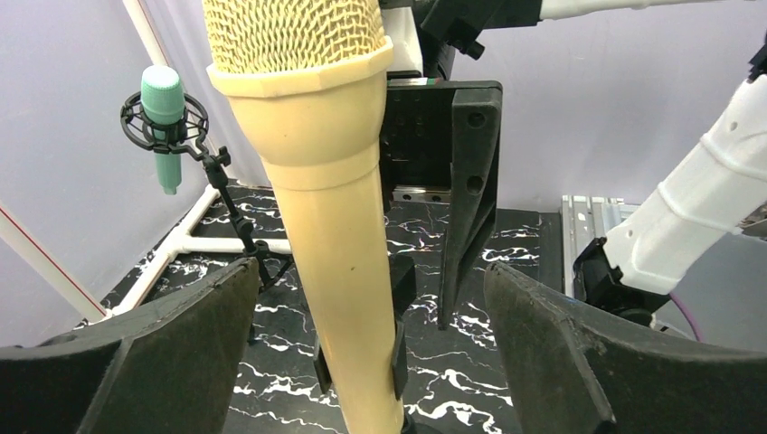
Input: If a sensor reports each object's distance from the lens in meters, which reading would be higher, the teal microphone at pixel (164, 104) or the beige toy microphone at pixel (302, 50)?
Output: The teal microphone
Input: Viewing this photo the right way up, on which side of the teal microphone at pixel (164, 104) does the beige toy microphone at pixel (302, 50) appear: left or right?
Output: Right
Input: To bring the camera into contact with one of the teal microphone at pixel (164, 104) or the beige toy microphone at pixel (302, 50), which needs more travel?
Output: The teal microphone
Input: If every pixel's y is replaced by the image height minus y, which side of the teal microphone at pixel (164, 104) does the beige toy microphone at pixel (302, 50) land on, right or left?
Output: Right
